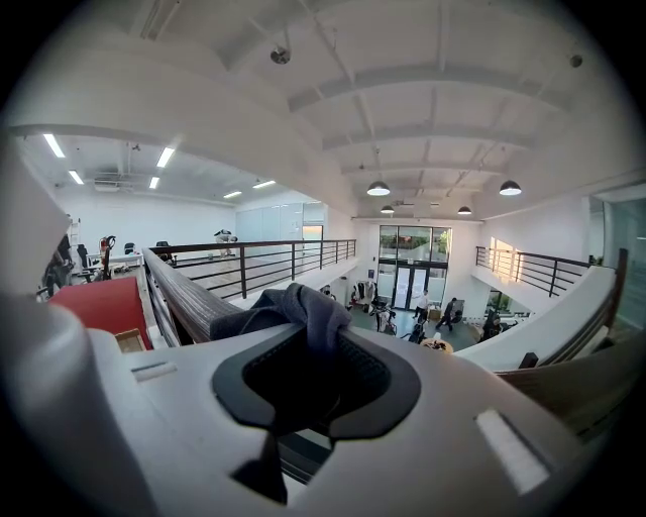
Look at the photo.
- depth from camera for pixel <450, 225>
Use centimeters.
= 497
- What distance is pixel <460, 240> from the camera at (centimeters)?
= 481
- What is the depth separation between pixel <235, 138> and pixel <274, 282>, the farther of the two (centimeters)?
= 104
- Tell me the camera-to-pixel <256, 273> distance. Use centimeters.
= 220
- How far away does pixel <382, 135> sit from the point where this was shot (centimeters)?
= 253
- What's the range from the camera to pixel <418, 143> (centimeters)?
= 264
